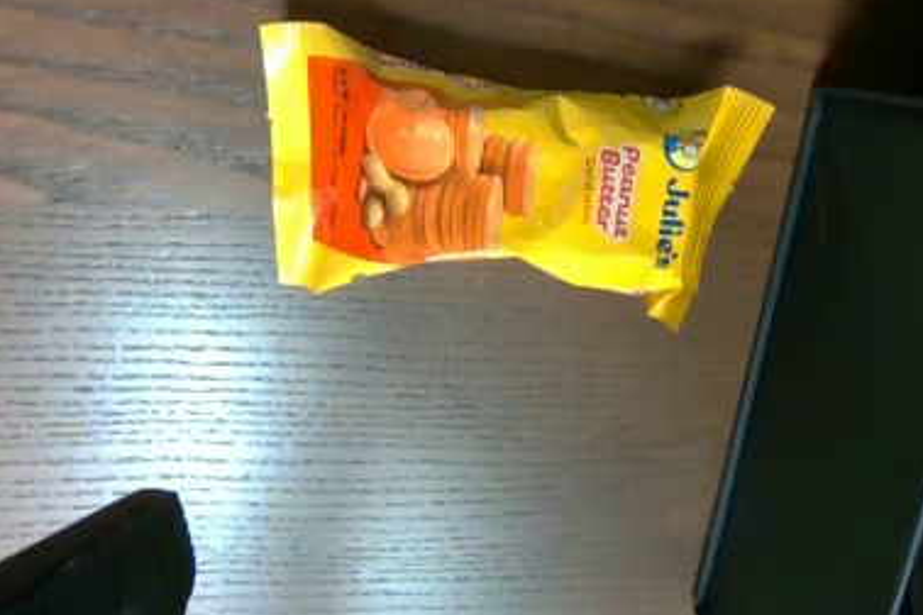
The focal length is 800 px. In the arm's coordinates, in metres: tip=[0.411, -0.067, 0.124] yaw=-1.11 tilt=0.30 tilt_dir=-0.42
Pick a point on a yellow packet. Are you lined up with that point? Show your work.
Yellow packet: pixel (440, 167)
Where the gripper would land: (429, 251)
Offset right in the picture: about 0.001 m
Offset up in the picture: about 0.029 m
Picture right, in the arm's axes = (cos(yaw), sin(yaw)) = (cos(-1.11), sin(-1.11)) = (0.445, -0.896)
Picture up, in the arm's axes = (-sin(yaw), cos(yaw)) = (0.896, 0.445)
Move = offset right * picture right + offset up * picture up = 0.001 * (0.445, -0.896) + 0.029 * (0.896, 0.445) = (0.026, 0.012) m
Goal = tip + move = (0.411, -0.067) + (0.026, 0.012) = (0.437, -0.055) m
Distance to move = sqrt(0.026^2 + 0.012^2) = 0.029 m
Lined up (within 0.02 m)? 0.029 >= 0.02, so no
